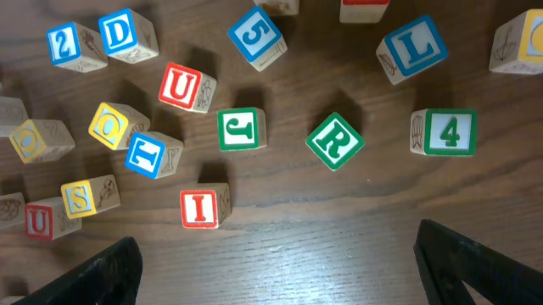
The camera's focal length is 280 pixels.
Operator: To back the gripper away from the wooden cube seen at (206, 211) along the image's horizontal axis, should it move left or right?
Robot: Right
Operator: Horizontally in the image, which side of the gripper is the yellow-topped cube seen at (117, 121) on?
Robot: Left
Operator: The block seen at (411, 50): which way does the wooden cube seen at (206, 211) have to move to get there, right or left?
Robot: Right
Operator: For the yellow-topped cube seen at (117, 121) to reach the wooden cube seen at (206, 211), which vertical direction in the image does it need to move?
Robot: Down
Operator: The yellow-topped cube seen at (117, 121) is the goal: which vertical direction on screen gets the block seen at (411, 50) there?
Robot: Down
